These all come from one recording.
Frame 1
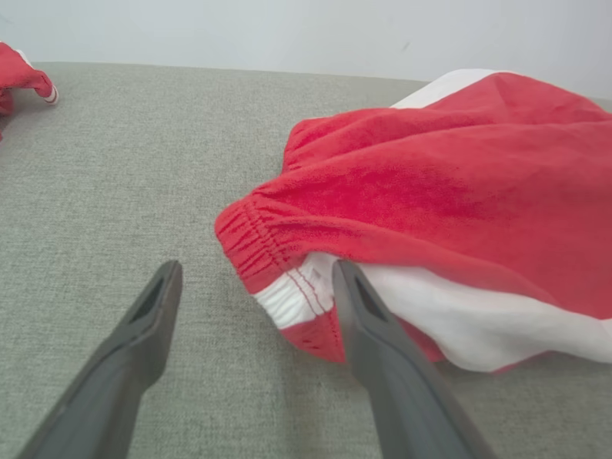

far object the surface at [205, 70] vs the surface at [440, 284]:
the surface at [205, 70]
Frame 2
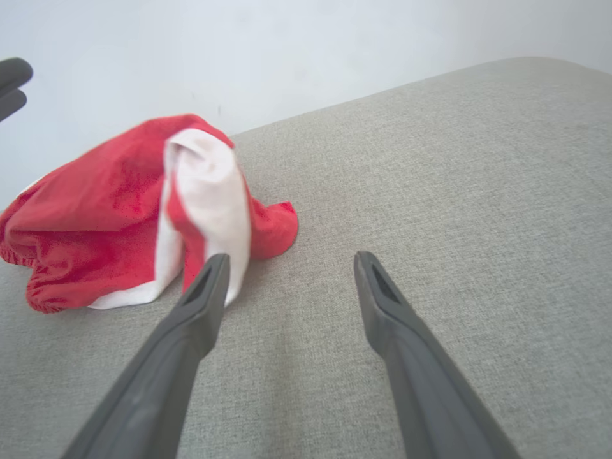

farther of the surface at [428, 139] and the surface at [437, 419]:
the surface at [428, 139]
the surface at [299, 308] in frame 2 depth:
7 in
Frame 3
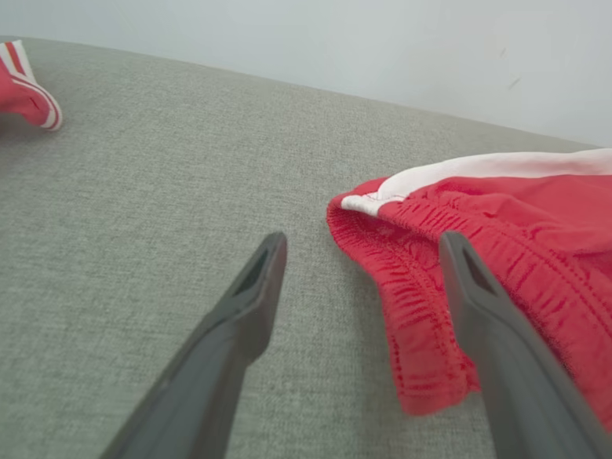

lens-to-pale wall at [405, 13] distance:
18 in
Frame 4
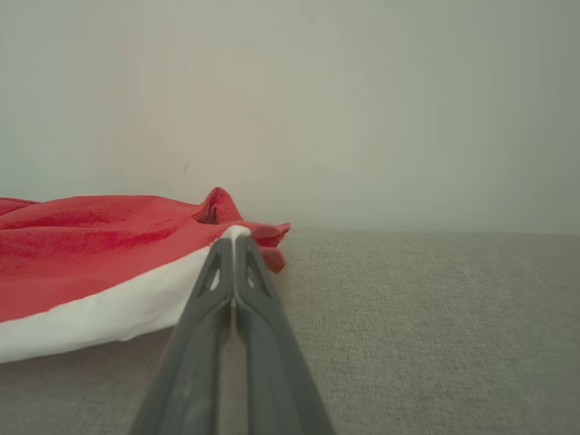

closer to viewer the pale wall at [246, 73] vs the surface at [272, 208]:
the pale wall at [246, 73]
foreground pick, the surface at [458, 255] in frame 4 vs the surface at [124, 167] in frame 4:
the surface at [458, 255] in frame 4
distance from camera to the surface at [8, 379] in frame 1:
5 in
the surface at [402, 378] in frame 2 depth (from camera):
3 in
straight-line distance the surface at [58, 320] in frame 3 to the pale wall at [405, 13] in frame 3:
19 in
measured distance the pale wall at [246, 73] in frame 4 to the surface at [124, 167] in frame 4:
9 in
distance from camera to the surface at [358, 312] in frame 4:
9 in
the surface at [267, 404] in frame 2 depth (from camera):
6 in
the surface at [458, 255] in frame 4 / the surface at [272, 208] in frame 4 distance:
10 in
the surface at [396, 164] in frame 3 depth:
10 in
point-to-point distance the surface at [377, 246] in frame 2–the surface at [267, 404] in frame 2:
4 in
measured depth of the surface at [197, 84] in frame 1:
14 in
